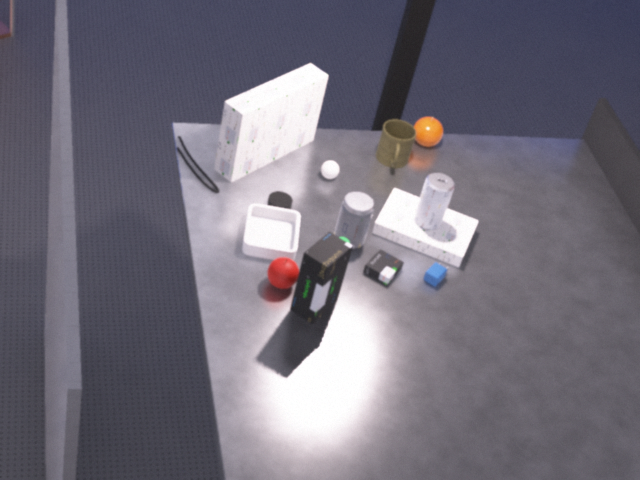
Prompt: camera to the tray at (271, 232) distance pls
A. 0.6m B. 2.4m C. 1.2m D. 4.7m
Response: B. 2.4m

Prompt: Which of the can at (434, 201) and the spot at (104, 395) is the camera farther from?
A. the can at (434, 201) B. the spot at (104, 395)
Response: B. the spot at (104, 395)

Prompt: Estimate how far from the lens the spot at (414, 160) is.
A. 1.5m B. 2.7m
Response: B. 2.7m

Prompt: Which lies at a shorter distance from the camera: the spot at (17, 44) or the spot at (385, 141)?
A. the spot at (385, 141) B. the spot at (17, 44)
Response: A. the spot at (385, 141)

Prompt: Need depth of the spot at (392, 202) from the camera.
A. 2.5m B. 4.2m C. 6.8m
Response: A. 2.5m

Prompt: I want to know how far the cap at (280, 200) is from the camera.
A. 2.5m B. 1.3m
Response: A. 2.5m

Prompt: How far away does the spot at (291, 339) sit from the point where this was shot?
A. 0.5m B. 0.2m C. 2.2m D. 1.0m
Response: C. 2.2m

